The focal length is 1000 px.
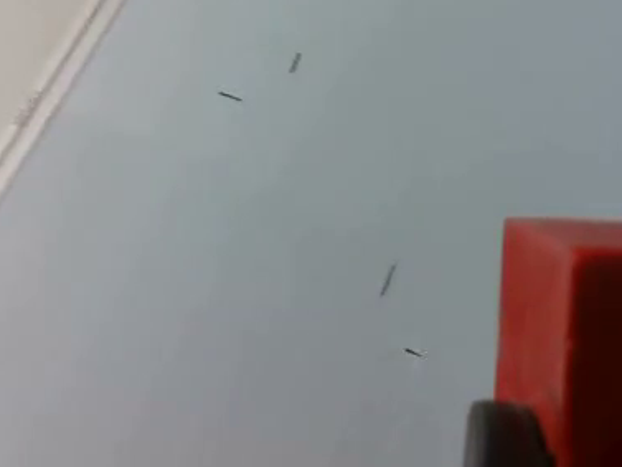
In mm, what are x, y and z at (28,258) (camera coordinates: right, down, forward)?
(-149, 13, 545)

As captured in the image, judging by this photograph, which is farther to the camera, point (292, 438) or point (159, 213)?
point (159, 213)

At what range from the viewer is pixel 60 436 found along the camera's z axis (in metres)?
0.510

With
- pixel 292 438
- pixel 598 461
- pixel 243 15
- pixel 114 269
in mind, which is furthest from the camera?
pixel 243 15

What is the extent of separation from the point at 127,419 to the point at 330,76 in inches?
8.58

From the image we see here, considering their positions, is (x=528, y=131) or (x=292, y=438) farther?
(x=528, y=131)

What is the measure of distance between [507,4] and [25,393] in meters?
0.343

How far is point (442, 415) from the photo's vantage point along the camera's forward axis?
502 millimetres

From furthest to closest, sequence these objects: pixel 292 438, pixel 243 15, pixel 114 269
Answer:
pixel 243 15 > pixel 114 269 > pixel 292 438

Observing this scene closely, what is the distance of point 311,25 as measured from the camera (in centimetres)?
58.5

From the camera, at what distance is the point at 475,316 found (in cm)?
51.8

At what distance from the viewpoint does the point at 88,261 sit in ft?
1.777

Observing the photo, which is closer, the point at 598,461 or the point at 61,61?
the point at 598,461

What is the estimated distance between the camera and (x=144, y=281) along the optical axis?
21.08 inches

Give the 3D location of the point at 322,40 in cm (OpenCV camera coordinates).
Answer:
(0.7, -11.2, 58.1)

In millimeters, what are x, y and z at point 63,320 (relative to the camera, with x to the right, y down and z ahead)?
(-128, 45, 531)

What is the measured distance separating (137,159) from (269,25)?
111mm

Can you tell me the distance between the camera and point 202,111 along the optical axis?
1.867 ft

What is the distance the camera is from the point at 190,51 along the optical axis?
58.3 cm

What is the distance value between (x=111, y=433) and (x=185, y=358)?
50 mm

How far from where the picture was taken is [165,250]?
541mm

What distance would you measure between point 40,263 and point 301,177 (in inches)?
5.73

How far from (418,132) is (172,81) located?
0.471 feet
